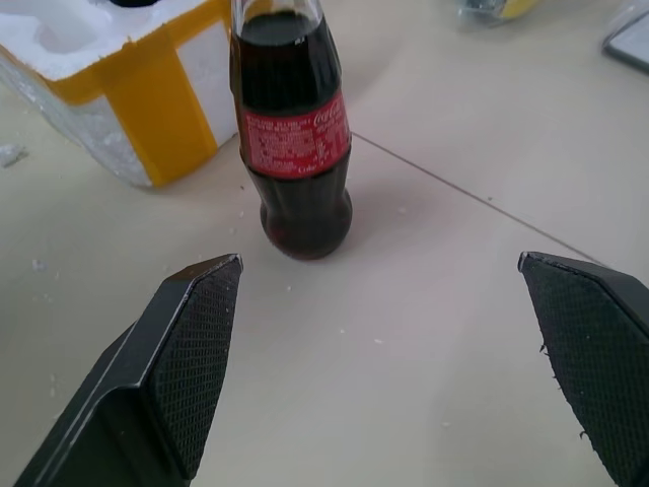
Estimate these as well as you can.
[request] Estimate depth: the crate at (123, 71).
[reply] Roughly 8 inches.
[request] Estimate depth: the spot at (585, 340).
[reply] Roughly 3 inches.
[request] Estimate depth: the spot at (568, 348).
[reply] Roughly 3 inches.
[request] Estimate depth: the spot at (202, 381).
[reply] Roughly 3 inches.
